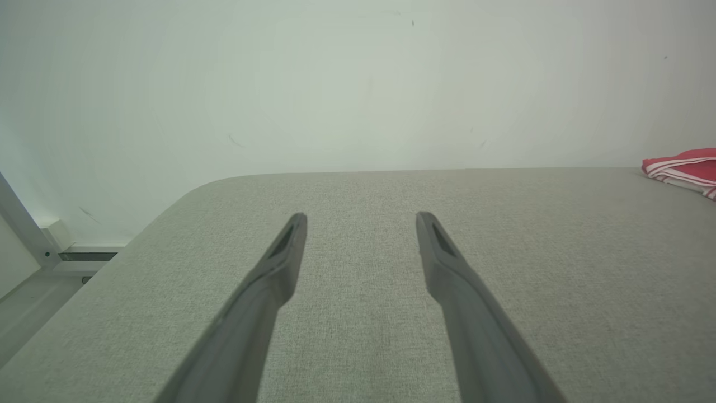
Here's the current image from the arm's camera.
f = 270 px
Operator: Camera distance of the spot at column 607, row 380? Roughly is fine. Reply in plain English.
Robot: The spot at column 607, row 380 has a depth from the camera of 18cm.
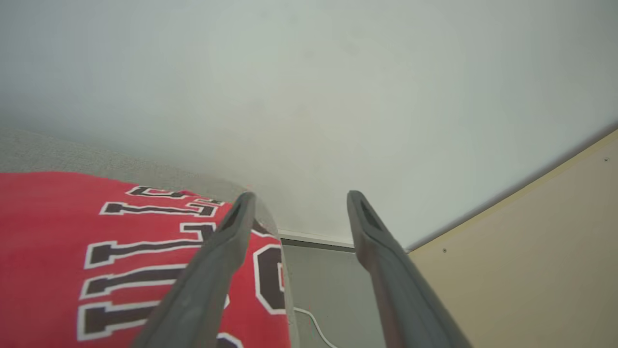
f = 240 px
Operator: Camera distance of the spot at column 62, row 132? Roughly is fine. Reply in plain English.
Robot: The spot at column 62, row 132 has a depth from the camera of 34cm.
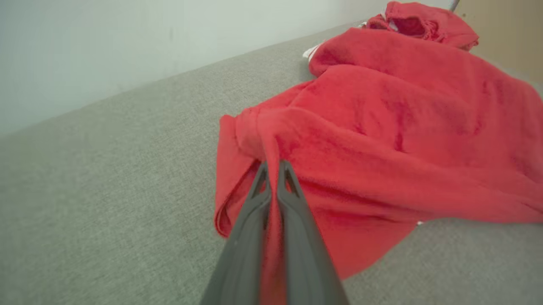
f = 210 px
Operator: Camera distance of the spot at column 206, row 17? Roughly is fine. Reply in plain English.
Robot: The spot at column 206, row 17 has a depth from the camera of 41cm.
